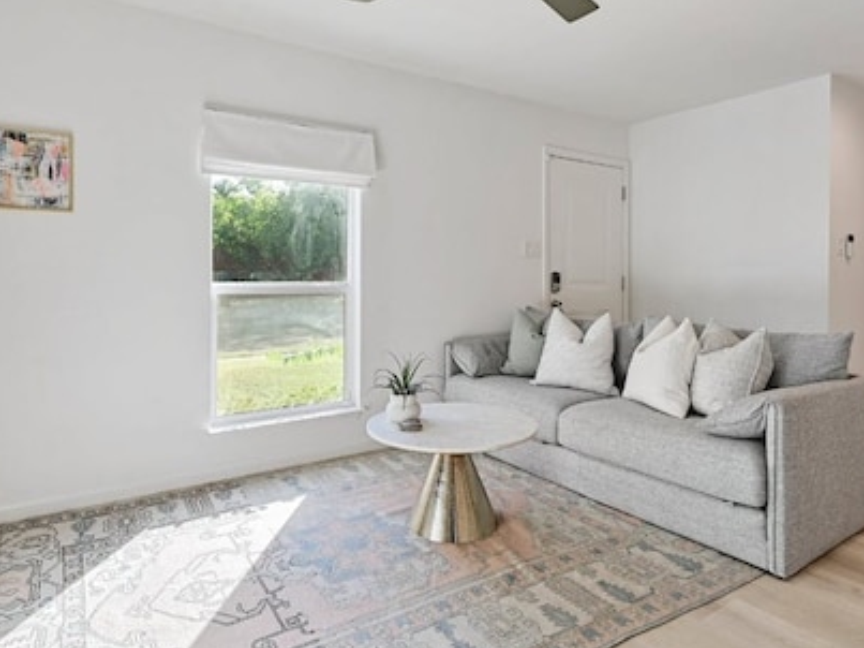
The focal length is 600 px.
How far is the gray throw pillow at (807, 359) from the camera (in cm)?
270.7
